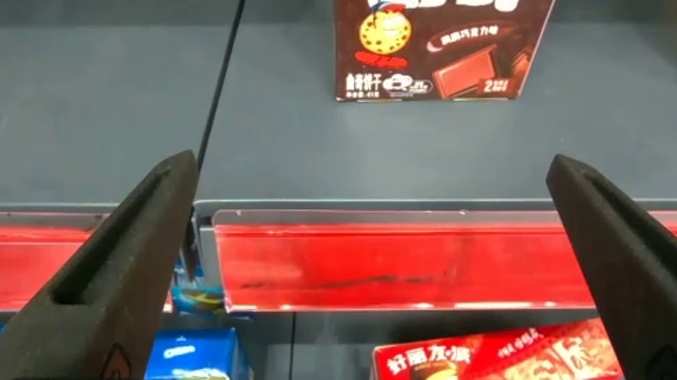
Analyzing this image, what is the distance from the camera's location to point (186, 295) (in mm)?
203

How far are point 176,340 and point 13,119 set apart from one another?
0.949ft

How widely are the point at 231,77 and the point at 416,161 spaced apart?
0.105 m

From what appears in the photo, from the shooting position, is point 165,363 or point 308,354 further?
point 308,354

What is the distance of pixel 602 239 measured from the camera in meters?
0.099

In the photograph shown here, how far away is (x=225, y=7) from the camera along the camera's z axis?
27.2 cm

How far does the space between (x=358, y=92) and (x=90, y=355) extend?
0.168 metres

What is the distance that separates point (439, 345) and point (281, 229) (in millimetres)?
331

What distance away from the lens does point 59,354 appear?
65 millimetres

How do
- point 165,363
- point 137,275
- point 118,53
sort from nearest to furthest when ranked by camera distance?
point 137,275 → point 118,53 → point 165,363

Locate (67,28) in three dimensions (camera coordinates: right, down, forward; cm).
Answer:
(-15.7, -9.4, 26.3)

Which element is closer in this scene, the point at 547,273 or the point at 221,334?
the point at 547,273

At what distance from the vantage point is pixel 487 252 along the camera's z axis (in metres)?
0.184

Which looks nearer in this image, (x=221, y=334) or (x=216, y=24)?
(x=216, y=24)

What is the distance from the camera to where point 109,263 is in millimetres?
83

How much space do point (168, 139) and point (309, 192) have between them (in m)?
0.072

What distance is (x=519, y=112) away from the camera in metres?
0.212

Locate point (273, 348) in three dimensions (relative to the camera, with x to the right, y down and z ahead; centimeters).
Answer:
(-8.1, 19.8, 57.4)

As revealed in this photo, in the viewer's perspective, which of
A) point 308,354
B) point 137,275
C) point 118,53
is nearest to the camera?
point 137,275

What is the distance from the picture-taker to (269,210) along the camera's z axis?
0.592 feet

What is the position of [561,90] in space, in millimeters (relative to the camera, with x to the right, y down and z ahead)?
(110, -49, 221)

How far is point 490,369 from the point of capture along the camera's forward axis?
1.449ft

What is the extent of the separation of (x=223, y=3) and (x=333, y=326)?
16.94 inches
